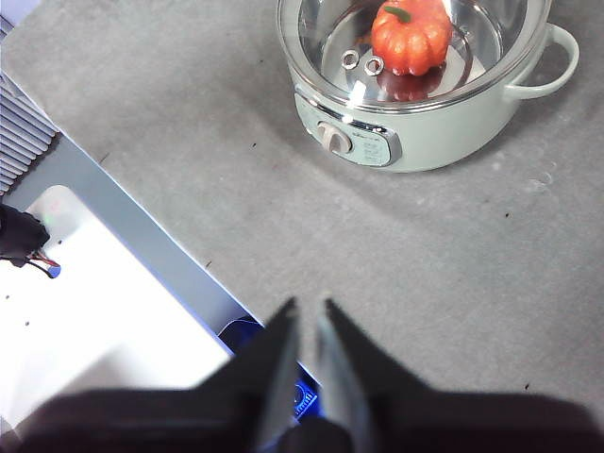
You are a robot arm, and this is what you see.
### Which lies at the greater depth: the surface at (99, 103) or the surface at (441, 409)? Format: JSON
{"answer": "surface at (99, 103)"}

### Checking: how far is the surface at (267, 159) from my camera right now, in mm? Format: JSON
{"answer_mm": 523}

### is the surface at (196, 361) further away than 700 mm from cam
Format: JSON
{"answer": false}

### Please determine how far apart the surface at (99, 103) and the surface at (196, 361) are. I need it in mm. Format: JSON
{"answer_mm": 384}

